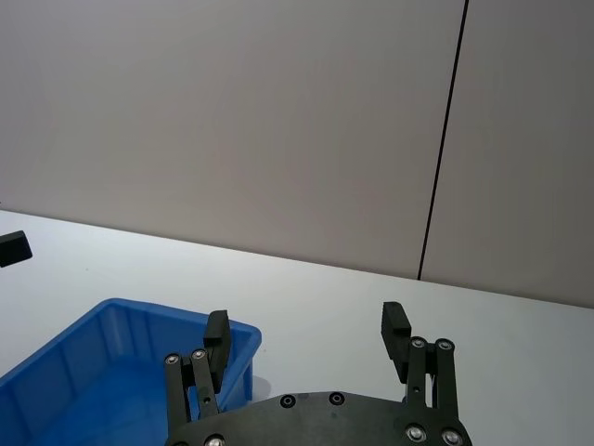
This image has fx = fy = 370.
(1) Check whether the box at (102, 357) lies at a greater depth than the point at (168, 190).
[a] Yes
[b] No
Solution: b
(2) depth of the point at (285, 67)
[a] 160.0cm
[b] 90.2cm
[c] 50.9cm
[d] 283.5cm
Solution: c
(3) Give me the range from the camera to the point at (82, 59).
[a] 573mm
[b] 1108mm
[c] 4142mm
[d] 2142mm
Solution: a
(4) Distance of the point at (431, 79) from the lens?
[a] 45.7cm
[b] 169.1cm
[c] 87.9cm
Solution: a
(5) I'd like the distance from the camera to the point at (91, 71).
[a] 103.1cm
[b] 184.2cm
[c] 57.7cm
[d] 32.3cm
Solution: c
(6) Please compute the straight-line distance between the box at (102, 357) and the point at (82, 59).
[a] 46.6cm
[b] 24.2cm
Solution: a
